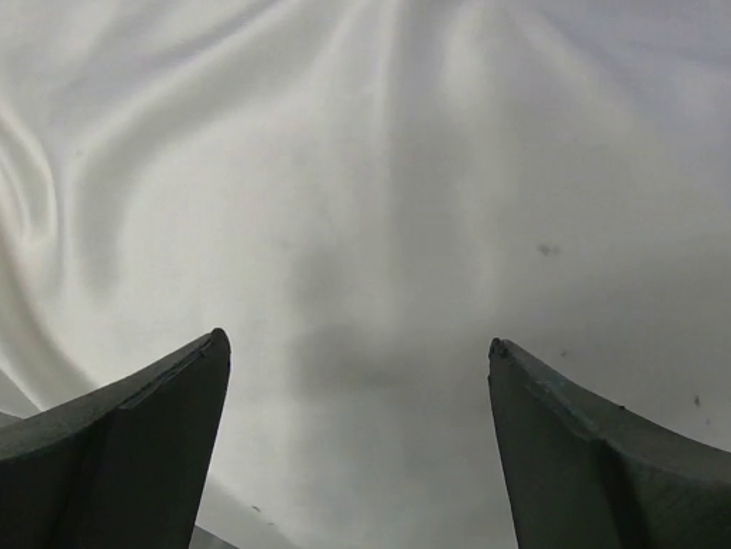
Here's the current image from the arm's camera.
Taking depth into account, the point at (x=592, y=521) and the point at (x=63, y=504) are 73 mm apart.
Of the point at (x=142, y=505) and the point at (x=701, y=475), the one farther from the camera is the point at (x=142, y=505).
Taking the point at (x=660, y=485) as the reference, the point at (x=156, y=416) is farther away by 45 mm.
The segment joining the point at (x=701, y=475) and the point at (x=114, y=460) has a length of 83 mm.
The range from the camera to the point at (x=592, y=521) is 77 mm.
